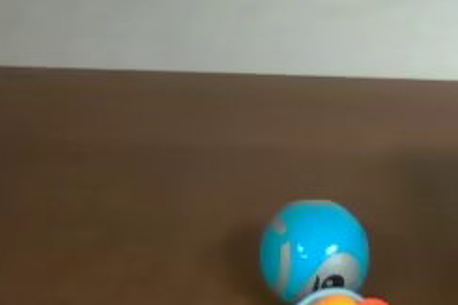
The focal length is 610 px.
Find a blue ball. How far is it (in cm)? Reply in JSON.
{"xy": [313, 240], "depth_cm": 31.5}
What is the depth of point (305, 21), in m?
0.609
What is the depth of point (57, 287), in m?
0.359
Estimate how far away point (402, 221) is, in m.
0.417
